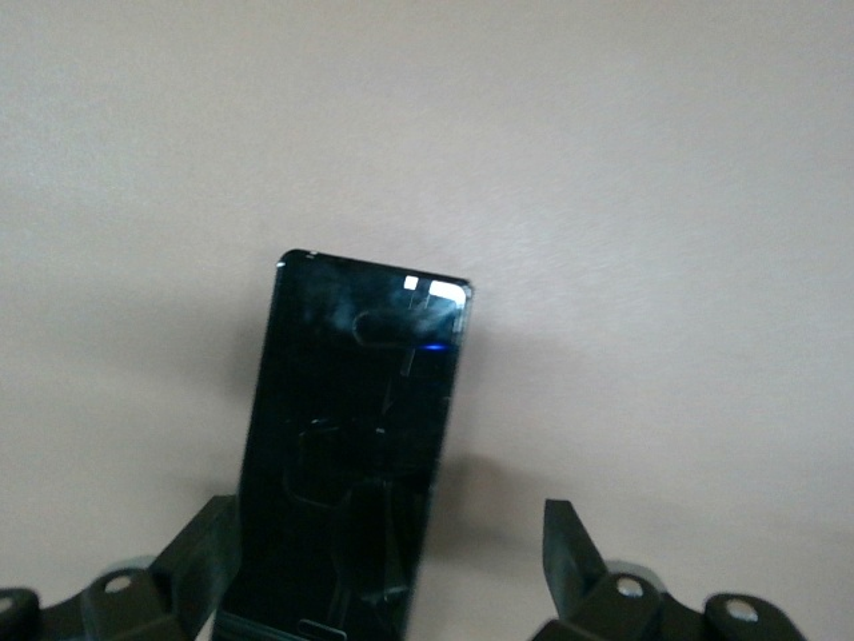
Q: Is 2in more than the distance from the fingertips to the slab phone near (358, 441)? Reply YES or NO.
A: YES
